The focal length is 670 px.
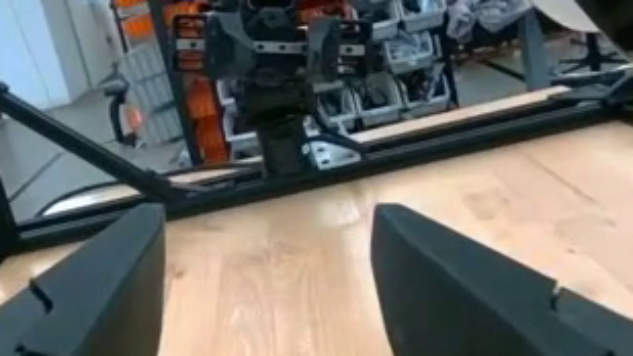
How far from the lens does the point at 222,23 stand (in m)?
0.56

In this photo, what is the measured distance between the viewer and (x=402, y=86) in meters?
2.35

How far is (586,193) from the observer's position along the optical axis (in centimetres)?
61.5

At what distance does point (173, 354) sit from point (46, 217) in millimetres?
389

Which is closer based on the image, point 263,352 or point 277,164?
point 263,352

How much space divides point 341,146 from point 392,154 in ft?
0.22

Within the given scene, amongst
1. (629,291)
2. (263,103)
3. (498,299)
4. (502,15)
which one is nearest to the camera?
(498,299)

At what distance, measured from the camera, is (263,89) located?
0.73m

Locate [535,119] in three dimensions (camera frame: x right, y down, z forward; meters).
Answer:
(0.236, -0.067, 0.776)

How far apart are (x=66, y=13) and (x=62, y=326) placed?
5.75 metres

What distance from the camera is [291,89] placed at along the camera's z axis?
742mm

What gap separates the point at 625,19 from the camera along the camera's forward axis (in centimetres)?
24.7

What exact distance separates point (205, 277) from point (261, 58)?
205 mm

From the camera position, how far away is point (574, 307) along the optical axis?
0.08m

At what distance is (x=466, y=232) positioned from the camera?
59.2cm

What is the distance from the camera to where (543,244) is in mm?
549

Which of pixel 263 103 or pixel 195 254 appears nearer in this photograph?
pixel 195 254

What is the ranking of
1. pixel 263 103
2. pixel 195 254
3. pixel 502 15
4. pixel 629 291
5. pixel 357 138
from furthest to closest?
1. pixel 502 15
2. pixel 357 138
3. pixel 263 103
4. pixel 195 254
5. pixel 629 291

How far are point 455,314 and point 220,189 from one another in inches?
27.22

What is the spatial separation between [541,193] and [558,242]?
10.0 cm

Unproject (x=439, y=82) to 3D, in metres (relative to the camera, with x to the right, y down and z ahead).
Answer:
(0.411, -0.333, 2.367)

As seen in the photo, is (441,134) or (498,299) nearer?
(498,299)

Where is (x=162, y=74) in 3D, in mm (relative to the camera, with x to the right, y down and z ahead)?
(-666, -446, 2780)
